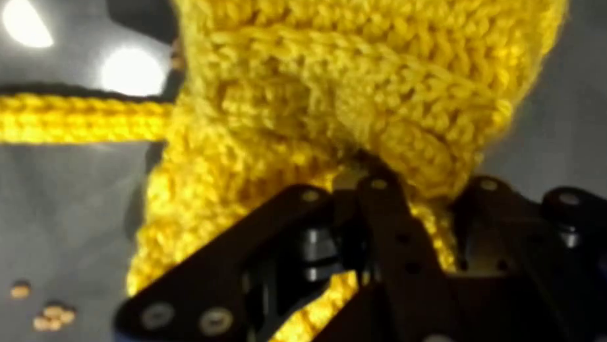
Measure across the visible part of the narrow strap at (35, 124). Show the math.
True size ~ 1.5 cm
Edges: (35, 94), (35, 144)
Size in pixels = 144 - 94 = 50 px
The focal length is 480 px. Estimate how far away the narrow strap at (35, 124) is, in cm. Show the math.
Depth = focal length * true size / size in pixels = 480 * 1.5 / 50 = 14.4 cm
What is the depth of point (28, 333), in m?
0.19
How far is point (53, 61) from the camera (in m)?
0.14
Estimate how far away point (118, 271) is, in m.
0.19
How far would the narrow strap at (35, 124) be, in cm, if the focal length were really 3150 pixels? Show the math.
Depth = focal length * true size / size in pixels = 3150 * 1.5 / 50 = 94.5 cm
